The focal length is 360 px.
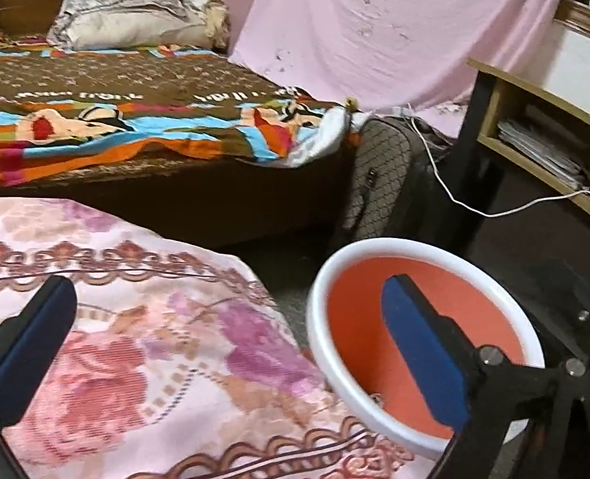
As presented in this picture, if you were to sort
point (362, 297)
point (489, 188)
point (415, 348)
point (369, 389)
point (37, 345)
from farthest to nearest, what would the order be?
point (489, 188)
point (369, 389)
point (362, 297)
point (415, 348)
point (37, 345)

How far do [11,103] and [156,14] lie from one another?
1295 mm

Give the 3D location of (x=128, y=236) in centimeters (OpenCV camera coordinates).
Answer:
(-12.4, 0.0, 24.8)

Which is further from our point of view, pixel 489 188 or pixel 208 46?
pixel 208 46

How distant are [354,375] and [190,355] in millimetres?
416

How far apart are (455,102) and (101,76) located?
1195mm

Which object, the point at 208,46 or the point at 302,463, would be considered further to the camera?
the point at 208,46

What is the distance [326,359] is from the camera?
0.265m

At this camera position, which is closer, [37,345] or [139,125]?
[37,345]

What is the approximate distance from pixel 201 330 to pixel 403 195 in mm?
690

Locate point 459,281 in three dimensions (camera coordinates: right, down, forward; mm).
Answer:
(214, 60, 424)

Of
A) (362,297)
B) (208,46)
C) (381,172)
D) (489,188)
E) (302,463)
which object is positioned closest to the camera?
(302,463)

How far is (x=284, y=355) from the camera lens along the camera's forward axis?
225mm

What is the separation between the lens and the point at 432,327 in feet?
0.293

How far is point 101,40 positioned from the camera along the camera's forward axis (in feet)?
4.549

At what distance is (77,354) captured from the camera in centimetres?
15.5

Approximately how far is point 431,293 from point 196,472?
381 mm

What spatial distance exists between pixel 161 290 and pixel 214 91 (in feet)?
3.405

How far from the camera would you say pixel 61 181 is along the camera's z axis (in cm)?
48.3

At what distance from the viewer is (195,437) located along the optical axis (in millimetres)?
145

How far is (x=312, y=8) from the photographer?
1288mm

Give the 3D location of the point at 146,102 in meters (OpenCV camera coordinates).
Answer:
(-0.415, -0.383, 0.889)

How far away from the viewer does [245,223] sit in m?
0.780
